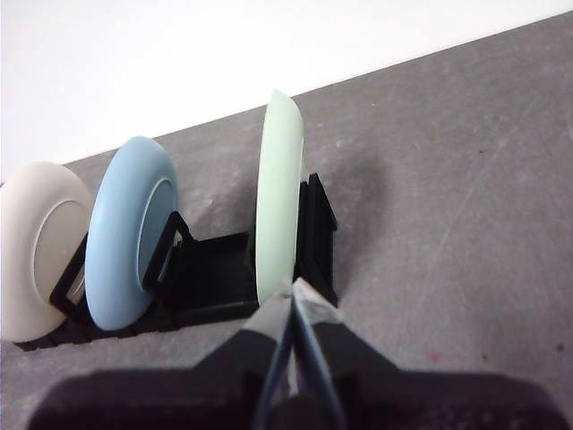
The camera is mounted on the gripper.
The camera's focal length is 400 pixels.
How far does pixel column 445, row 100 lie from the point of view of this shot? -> 0.568 metres or so.
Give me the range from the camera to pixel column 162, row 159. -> Its depth is about 0.413 metres.
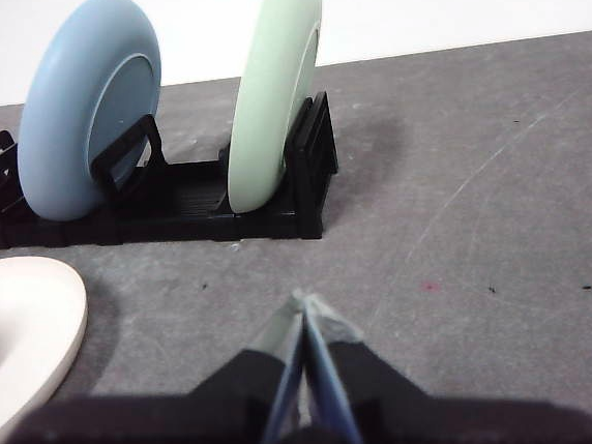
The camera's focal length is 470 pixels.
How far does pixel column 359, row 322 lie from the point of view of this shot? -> 0.285 metres or so.
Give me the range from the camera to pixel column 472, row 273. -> Its depth is about 0.301 metres.
